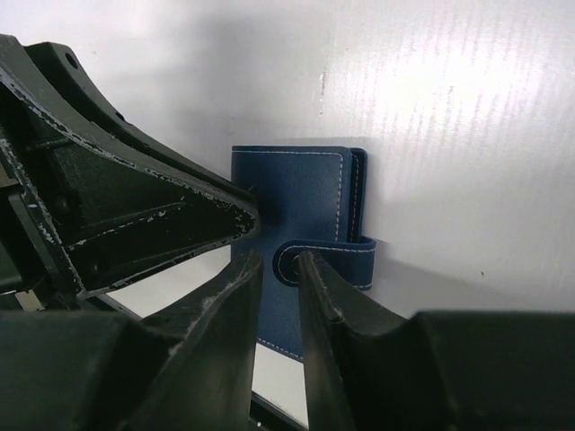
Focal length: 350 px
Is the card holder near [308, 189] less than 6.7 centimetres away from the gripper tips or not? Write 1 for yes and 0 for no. 1
